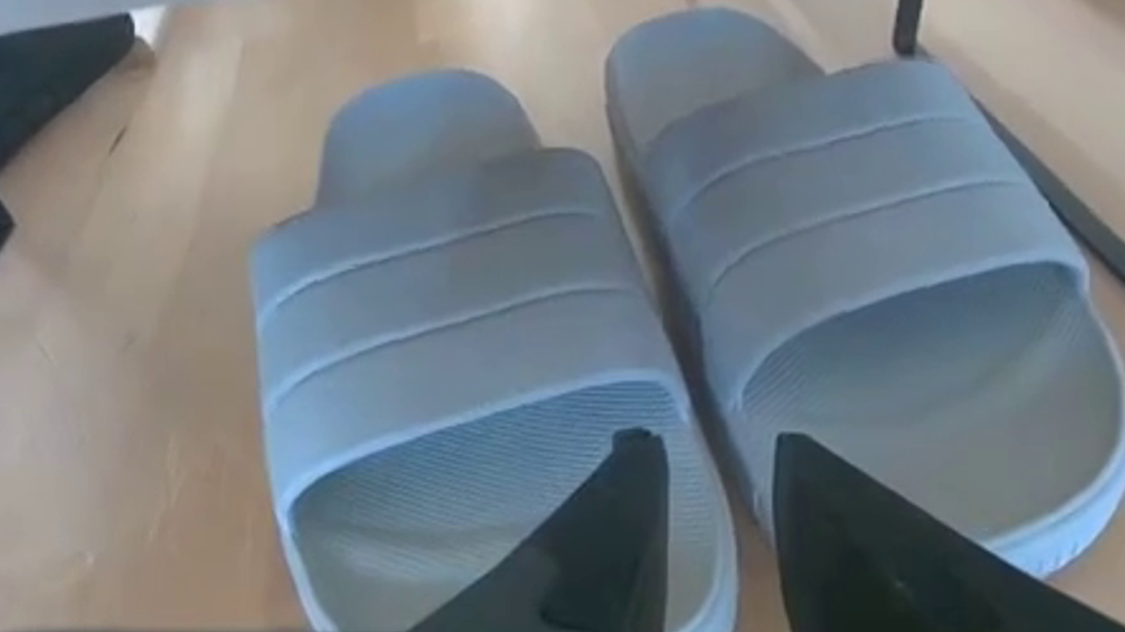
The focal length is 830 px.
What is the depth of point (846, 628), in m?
0.079
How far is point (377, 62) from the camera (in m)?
0.422
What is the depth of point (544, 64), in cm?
39.6
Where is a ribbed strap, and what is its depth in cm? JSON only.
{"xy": [841, 194], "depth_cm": 19.6}
